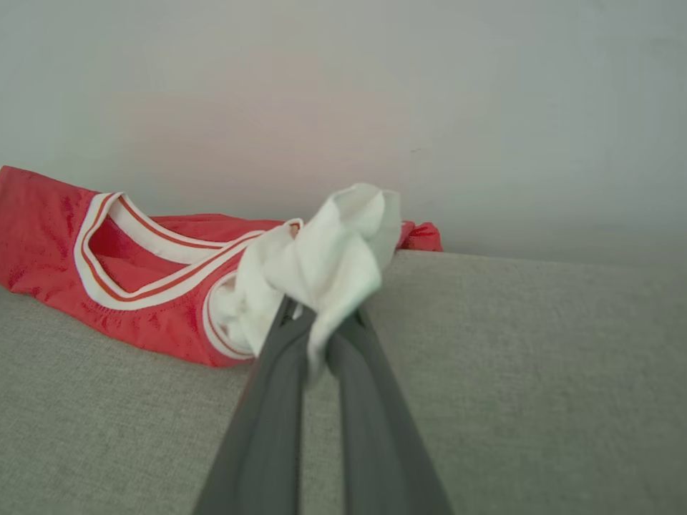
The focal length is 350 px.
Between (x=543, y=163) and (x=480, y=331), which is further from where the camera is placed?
(x=543, y=163)

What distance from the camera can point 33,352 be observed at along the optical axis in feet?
0.648

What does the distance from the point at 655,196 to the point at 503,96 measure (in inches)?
7.79

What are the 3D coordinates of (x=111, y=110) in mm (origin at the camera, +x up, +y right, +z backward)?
(154, -241, -338)

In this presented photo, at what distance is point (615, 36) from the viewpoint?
0.254m

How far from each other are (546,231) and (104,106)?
0.494 m

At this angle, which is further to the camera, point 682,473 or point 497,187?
point 497,187

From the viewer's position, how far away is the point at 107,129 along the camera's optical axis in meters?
0.355

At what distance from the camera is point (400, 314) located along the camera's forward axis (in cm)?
20.7

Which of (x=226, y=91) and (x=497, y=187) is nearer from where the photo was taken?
(x=226, y=91)

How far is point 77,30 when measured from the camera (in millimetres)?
278

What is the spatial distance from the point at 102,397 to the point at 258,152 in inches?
10.49

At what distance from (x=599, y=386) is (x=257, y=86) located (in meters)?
0.325

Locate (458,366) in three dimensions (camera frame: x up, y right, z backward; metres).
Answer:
(-0.056, 0.058, -0.183)

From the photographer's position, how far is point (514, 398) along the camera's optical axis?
17.1 centimetres

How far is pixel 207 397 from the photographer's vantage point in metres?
0.175

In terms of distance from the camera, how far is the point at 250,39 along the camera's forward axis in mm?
277

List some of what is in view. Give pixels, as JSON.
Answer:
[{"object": "garment", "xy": [46, 228]}]
